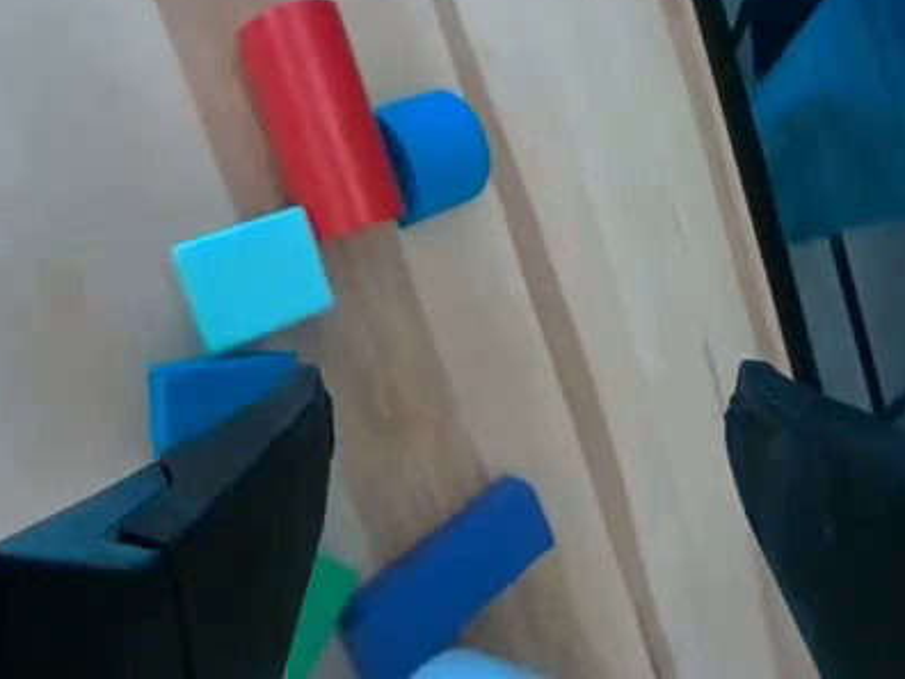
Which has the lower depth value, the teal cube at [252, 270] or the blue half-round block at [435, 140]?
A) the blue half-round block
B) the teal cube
B
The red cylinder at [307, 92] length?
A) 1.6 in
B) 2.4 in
B
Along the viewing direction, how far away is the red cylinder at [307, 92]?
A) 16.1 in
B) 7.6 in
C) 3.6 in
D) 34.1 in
B
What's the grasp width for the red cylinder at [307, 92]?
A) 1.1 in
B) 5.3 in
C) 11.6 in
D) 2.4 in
A
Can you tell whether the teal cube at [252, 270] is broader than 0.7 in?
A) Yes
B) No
A
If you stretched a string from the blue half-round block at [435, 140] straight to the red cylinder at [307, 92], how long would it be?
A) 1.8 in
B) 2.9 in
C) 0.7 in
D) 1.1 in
A
